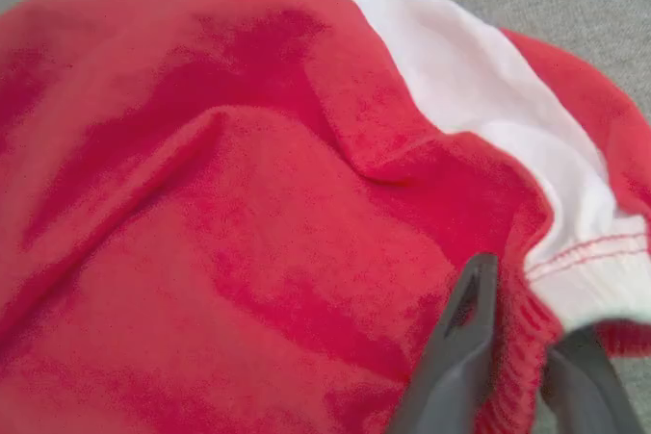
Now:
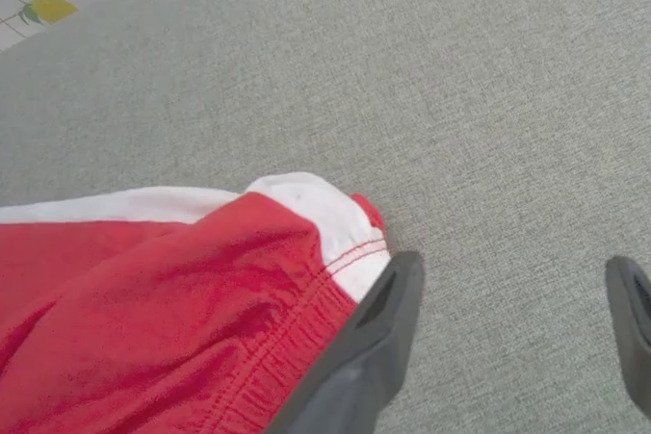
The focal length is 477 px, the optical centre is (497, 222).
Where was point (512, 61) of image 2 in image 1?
out of view
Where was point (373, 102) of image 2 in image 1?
out of view
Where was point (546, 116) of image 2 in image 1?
out of view
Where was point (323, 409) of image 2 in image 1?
on the gripper
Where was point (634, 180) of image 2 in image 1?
out of view
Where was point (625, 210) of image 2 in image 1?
out of view
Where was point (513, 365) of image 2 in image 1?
out of view
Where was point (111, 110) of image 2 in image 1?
out of view
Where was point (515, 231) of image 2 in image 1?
out of view
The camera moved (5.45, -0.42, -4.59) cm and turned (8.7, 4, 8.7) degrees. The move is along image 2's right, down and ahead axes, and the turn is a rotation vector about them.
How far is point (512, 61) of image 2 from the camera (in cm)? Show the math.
Match in image 1: out of view, so can't triangulate
Depth by eye ≈ 20.7 cm
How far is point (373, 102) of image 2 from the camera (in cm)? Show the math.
Match in image 1: out of view, so can't triangulate
Depth by eye ≈ 20.8 cm
